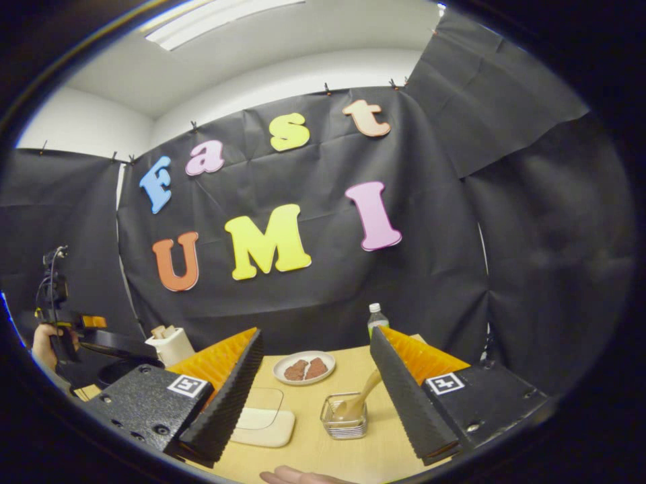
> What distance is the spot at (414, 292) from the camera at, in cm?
79.1 cm
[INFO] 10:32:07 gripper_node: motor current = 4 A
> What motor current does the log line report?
4 A
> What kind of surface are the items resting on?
A light wooden table
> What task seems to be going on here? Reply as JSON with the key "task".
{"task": "handling food and kitchen items on a table with hand-held grippers"}
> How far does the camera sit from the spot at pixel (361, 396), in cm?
28.0 cm
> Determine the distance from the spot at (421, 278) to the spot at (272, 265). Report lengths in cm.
61.1 cm
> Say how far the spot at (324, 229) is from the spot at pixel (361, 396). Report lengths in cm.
68.9 cm
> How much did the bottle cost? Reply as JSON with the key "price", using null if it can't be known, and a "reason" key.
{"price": null, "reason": "The photo doesn't show what the bottle cost."}
